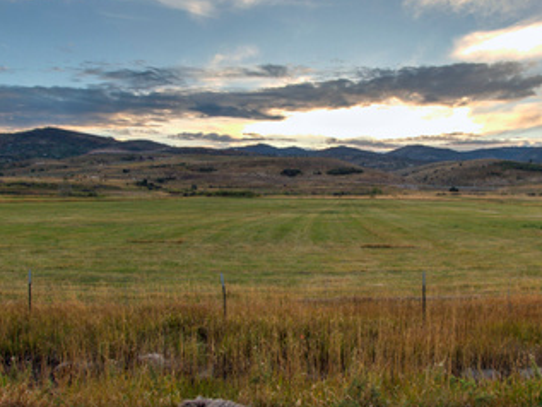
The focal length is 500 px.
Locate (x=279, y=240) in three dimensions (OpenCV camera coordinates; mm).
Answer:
(910, 2994, 41330)

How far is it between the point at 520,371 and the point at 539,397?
2.39 meters

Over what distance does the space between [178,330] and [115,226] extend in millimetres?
43304

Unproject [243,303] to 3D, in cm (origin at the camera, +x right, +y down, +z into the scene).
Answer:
(-70, 287, 1483)

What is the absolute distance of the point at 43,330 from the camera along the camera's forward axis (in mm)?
12495

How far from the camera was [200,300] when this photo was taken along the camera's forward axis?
53.5 feet

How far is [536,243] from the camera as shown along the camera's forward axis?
3654 cm

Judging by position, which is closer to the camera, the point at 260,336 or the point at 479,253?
the point at 260,336

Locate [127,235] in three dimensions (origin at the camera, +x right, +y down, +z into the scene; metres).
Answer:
(-12.06, 2.68, 45.59)

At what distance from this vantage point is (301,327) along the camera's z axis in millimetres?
11980

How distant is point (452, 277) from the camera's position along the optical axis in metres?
23.1

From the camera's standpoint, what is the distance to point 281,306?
46.1 feet

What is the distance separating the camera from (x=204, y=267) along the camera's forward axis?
27.9m

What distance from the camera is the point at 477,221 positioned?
188 feet

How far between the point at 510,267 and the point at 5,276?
25001mm

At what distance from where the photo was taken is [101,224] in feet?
183

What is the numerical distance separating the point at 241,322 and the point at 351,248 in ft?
78.7

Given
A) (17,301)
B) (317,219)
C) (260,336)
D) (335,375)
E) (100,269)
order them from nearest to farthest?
(335,375) < (260,336) < (17,301) < (100,269) < (317,219)

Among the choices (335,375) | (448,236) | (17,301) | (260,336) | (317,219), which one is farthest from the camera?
(317,219)

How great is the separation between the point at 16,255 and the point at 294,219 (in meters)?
35.2

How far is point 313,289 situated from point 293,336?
8.50 meters

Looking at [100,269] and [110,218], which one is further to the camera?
[110,218]
